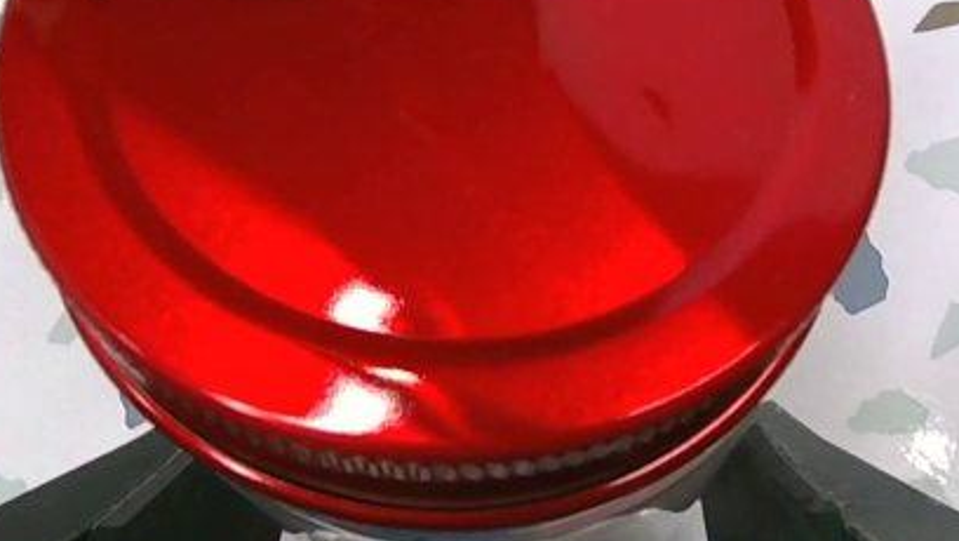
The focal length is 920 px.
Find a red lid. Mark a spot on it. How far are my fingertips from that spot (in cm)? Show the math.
Where the fingertips would meet: pixel (495, 387), depth: about 14.8 cm
Red lid: pixel (440, 85), depth: about 6.4 cm
Ahead = object depth - fingertip depth = 6.4 - 14.8 = -8.4 cm
Right of the fingertips: about 0.1 cm
Down from the fingertips: about -3.5 cm
Total distance = sqrt(ahead^2 + right^2 + down^2) = sqrt((-8.4)^2 + 0.1^2 + (-3.5)^2) = 9.1 cm
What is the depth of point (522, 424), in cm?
5.5
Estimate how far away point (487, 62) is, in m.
0.065
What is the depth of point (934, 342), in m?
0.185
